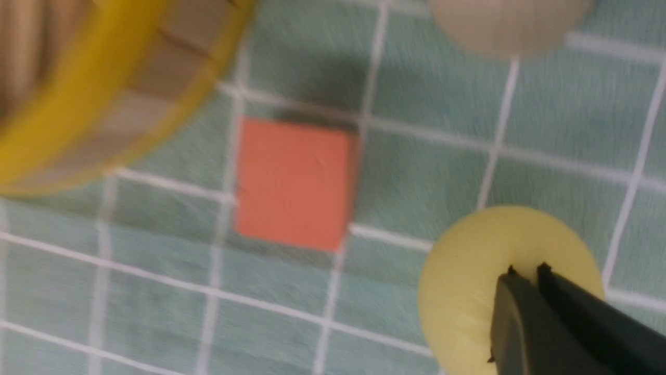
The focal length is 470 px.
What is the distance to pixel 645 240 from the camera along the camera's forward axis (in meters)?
0.170

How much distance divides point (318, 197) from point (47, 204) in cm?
13.3

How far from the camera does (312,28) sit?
0.177 metres

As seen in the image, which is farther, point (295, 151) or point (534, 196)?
point (534, 196)

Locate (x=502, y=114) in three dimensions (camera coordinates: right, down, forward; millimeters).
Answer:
(58, -29, 171)

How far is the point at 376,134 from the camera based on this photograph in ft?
0.588

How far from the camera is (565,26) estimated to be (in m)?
0.155

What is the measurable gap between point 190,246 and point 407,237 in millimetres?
90

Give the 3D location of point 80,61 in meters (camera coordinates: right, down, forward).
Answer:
(-0.066, -0.034, 0.119)

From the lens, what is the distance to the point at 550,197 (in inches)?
6.82

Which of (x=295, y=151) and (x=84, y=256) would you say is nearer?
(x=295, y=151)

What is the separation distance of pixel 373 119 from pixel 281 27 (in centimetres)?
4.9

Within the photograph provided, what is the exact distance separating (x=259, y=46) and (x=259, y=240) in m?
0.077

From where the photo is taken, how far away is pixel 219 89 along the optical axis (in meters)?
0.186

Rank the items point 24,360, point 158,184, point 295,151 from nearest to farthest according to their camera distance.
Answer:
point 295,151 → point 158,184 → point 24,360

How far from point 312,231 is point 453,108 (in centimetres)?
7.0

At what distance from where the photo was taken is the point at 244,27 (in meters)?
0.176

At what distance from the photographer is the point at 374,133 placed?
7.06 inches

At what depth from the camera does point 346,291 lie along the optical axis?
0.191 m

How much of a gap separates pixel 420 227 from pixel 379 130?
1.59 inches

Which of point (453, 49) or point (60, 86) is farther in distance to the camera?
point (453, 49)

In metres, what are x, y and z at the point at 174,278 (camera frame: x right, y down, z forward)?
(-0.072, 0.035, 0.202)

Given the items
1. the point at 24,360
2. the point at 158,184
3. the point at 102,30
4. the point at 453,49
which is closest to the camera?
the point at 102,30
